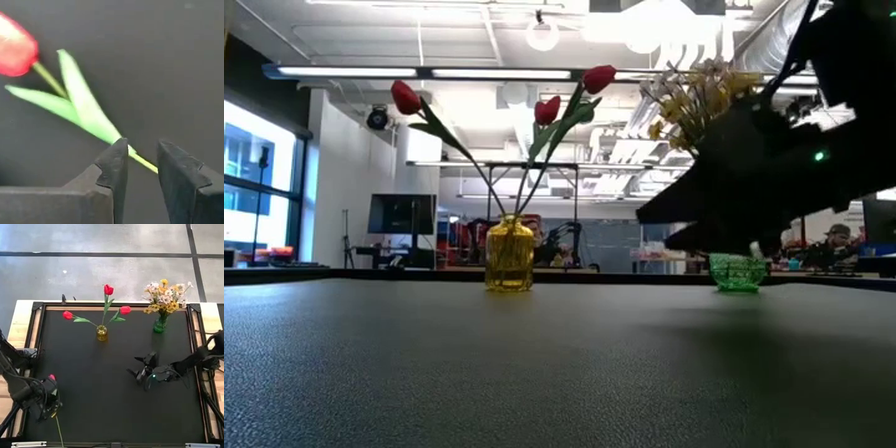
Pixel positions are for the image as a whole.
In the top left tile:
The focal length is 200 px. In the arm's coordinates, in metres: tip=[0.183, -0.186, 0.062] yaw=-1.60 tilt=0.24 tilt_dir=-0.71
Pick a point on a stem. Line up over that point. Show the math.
Stem: at (143, 163)
Where the gripper would land: (124, 120)
Error right in the picture ≈ 0.020 m
Error up in the picture ≈ -0.044 m
Picture right, in the arm's axes = (cos(yaw), sin(yaw)) = (cos(-1.60), sin(-1.60)) = (-0.029, -1.000)
Picture up, in the arm's axes = (-sin(yaw), cos(yaw)) = (1.000, -0.029)
Move = error right × picture right + error up × picture up = 0.020 × (-0.029, -1.000) + (-0.044) × (1.000, -0.029) = (-0.045, -0.019) m
Target = tip + move = (0.183, -0.186) + (-0.045, -0.019) = (0.138, -0.205) m
Length of the move = √((-0.045)² + (-0.019)²) = 0.049 m
Already lined up (within 0.02 m)? 0.049 ≥ 0.02, so no
